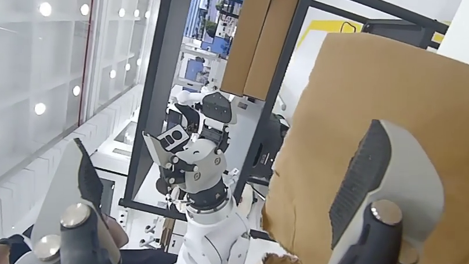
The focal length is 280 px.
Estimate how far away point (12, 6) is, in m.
3.840
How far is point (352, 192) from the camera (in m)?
0.089
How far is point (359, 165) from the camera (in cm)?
9.3
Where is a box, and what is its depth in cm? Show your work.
Position in the image: (271, 2)
Endpoints: (236, 30), (283, 43)
Span in pixels = √((283 − 236)² + (43 − 30)²) = 49 px
Physical span ≈ 11.7 cm
Depth = focal length × physical span / span in pixels = 280 × 11.7 / 49 = 66.9 cm
